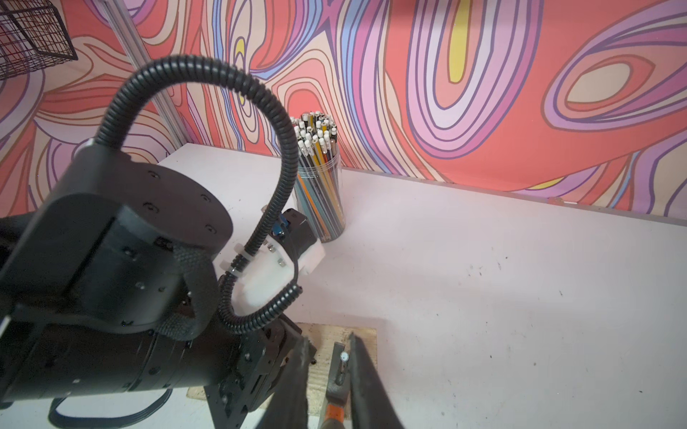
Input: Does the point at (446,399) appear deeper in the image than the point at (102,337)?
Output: yes
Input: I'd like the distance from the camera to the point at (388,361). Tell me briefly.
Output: Estimated at 0.291 m.
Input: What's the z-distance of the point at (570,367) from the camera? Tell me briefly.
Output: Estimated at 0.271 m.
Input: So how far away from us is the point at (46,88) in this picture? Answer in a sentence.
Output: It's 0.486 m away.
